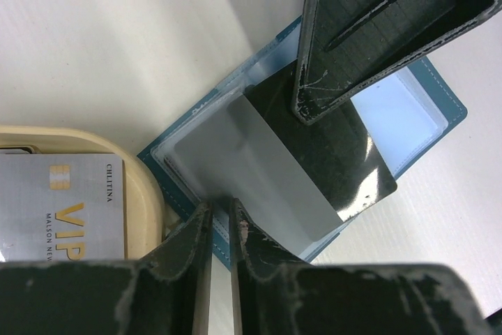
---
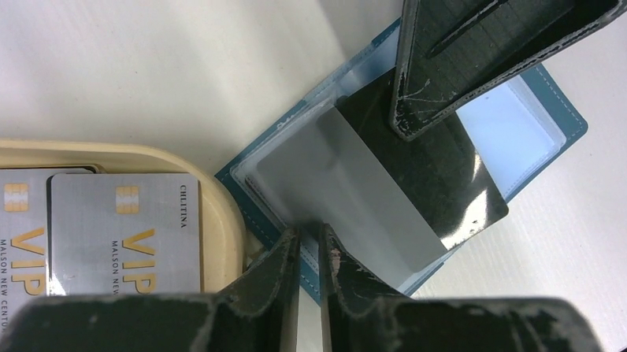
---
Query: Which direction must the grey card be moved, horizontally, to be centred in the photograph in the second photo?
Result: right
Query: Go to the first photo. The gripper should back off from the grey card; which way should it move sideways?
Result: right
